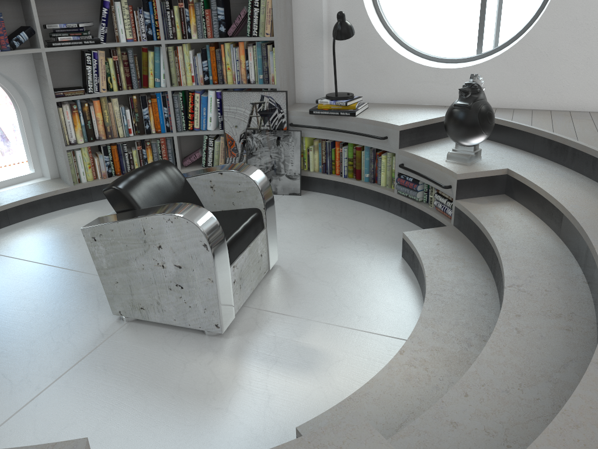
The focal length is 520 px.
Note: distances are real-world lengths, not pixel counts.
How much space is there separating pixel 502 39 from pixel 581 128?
156ft

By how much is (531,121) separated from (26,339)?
3451mm

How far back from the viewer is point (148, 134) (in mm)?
4502

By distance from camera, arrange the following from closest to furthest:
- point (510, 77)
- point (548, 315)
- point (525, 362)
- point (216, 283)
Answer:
point (525, 362) → point (548, 315) → point (216, 283) → point (510, 77)

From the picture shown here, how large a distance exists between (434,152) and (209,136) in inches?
79.2

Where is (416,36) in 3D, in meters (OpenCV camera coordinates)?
(5.29, -7.75, 23.29)

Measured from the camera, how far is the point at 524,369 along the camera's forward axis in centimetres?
178

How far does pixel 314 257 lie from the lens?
132 inches

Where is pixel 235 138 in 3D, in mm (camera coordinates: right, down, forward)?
(-554, -607, 4484)

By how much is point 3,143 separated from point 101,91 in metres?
28.4

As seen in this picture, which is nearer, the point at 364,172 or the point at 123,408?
the point at 123,408

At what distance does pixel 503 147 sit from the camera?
370 centimetres

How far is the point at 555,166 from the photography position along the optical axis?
3255 millimetres

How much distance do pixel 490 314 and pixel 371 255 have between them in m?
1.07

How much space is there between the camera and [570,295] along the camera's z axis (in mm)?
2204

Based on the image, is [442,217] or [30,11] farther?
[30,11]

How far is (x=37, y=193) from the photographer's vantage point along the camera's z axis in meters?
4.19

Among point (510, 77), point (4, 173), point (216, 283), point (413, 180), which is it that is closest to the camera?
point (216, 283)

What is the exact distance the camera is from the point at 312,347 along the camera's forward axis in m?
2.50

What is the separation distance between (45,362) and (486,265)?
2300 millimetres

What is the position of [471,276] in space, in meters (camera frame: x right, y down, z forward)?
(0.91, 0.35, 2.72)

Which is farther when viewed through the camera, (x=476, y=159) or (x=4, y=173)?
(x=4, y=173)

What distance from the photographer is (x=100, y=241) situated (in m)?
2.59
